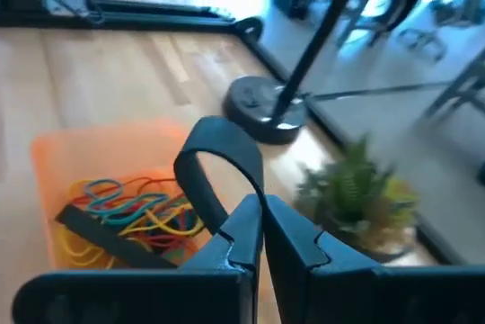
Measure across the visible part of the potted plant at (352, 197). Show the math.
Physical size ≈ 11.0 cm
Opposite edges: (326, 165), (400, 254)
Apparent size = √((400 - 326)² + (254 - 165)²) = 116 px
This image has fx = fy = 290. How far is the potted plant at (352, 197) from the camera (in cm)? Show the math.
Depth = focal length × physical size / apparent size = 290 × 11.0 / 116 = 27.5 cm
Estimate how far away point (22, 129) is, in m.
0.31
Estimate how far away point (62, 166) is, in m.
0.29
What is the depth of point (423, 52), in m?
3.79
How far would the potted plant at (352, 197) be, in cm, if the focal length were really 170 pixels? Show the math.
Depth = focal length × physical size / apparent size = 170 × 11.0 / 116 = 16.1 cm
